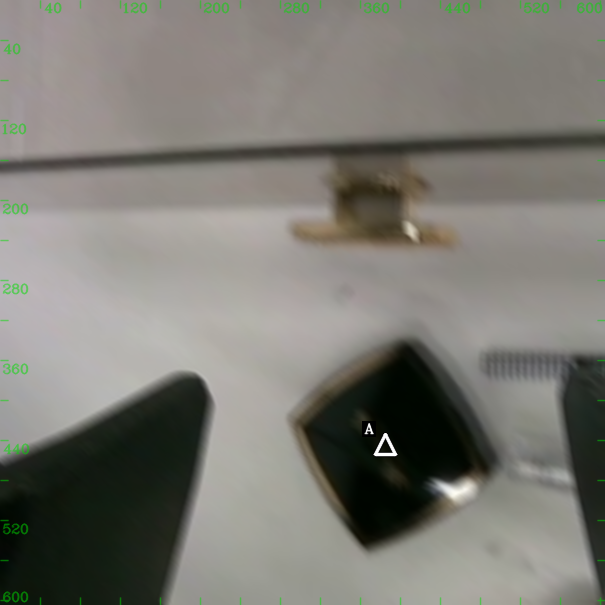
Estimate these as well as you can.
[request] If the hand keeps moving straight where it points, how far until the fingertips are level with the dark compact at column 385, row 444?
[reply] 4.7 cm.
